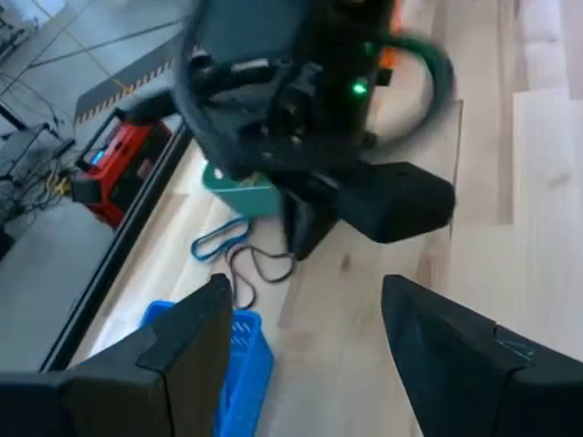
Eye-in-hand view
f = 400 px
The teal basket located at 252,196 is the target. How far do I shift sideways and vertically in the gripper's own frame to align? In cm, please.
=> 3.1cm to the left and 5.0cm down
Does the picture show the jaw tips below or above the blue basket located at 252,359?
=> above
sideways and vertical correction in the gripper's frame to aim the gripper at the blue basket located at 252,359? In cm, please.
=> 2.5cm to the left and 13.0cm down
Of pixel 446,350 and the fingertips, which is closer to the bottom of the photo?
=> pixel 446,350
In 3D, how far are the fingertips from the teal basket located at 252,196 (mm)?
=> 273mm
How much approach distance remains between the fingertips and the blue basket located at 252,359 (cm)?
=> 13.1cm
